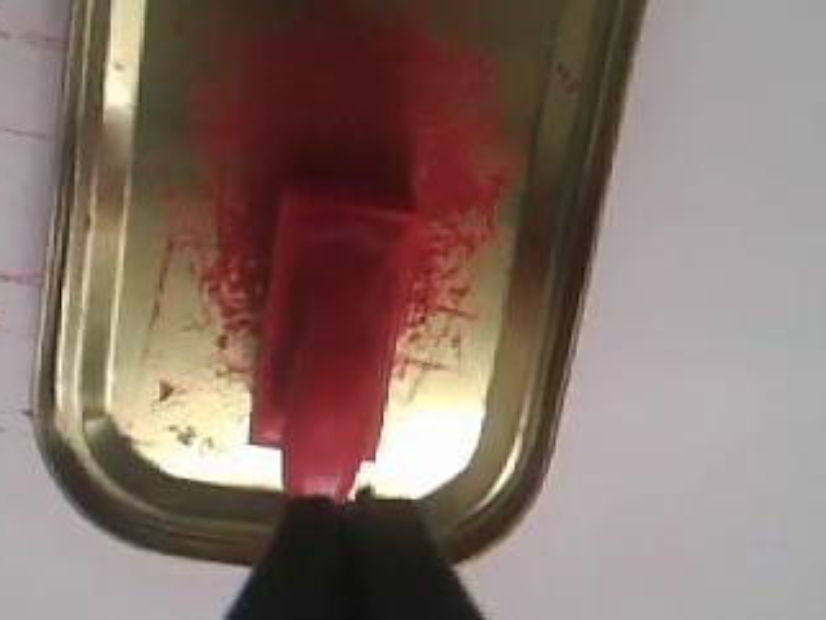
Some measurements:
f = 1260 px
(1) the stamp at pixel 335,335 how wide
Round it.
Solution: 0.02m
